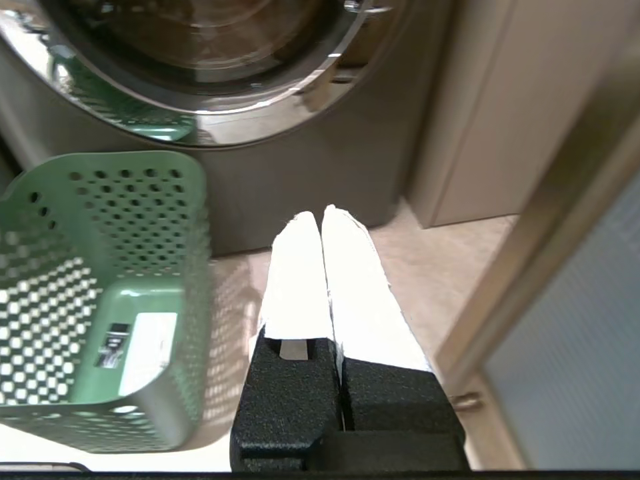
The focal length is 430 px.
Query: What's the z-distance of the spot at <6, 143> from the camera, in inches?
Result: 25.6 in.
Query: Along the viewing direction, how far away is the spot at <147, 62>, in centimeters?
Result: 57.4 cm.
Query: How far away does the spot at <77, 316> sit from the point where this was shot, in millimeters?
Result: 716 mm.
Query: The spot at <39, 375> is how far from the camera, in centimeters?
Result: 60.6 cm.
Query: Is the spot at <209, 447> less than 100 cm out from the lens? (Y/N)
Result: Y.
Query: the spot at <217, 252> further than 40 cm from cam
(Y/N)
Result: Y.
